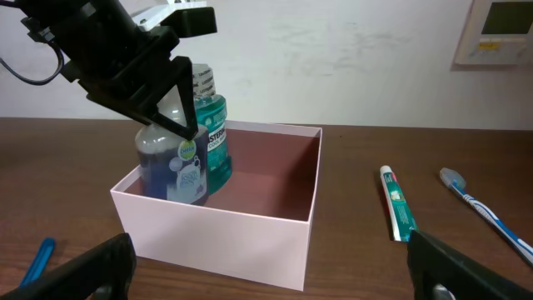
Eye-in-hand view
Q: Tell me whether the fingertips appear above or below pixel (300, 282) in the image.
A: In the image, the fingertips are above pixel (300, 282).
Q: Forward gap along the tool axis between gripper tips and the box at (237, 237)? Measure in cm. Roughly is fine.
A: Still 12 centimetres.
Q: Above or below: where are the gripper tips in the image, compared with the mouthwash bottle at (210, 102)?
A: The gripper tips appear below the mouthwash bottle at (210, 102) in the image.
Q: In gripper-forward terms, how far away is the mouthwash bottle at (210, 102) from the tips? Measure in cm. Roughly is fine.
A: Estimated 27 centimetres.
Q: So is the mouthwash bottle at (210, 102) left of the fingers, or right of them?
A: Left, as far as I can tell.
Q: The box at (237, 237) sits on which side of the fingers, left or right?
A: Hmm, left.
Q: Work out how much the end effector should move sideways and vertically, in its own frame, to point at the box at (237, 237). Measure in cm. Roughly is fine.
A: You'd move 2 centimetres to the left and 10 centimetres down.
